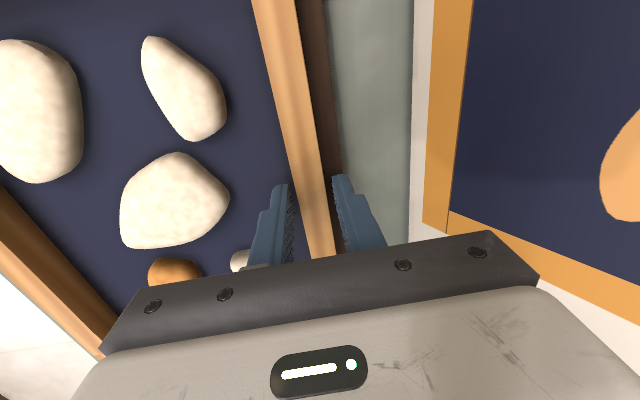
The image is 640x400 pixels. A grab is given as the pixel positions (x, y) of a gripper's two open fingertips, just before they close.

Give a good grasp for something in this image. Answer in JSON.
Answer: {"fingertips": [[148, 110], [232, 67]]}

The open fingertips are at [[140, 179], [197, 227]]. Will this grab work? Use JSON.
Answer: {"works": false, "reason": "too_narrow"}

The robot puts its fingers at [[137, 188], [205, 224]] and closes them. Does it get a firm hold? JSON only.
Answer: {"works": false, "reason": "too_narrow"}

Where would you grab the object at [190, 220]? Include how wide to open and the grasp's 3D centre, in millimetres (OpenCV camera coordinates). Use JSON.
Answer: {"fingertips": [[114, 166], [214, 241]], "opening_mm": 77, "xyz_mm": [-102, 5, 171]}

